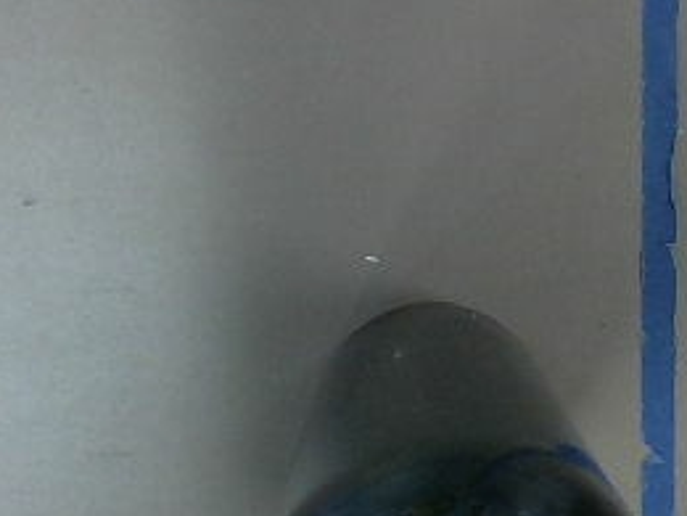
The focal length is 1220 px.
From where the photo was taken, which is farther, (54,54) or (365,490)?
(54,54)

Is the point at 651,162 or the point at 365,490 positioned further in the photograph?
the point at 651,162

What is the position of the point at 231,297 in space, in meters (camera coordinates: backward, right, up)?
(-0.345, -0.032, -0.011)

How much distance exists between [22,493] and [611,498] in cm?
20.4

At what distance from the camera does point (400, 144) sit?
338 mm

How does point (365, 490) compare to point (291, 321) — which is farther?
point (291, 321)

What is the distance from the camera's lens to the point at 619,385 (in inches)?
13.68

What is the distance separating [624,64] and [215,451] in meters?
0.16

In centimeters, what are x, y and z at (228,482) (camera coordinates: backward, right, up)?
(-35.4, -3.3, -6.5)

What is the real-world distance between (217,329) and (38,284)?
5.2 cm

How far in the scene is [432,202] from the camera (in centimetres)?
34.0

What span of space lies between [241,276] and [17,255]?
63 mm

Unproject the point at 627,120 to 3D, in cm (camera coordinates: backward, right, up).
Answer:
(-33.5, 7.8, 3.8)

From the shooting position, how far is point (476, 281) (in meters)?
0.34

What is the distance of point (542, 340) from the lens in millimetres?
346

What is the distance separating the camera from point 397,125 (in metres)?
0.34

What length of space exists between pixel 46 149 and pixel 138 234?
0.03m

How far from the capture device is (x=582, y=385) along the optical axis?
348 mm

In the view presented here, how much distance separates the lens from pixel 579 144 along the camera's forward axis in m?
0.34

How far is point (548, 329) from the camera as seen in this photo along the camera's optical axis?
345 mm

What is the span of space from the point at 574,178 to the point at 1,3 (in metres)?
0.16
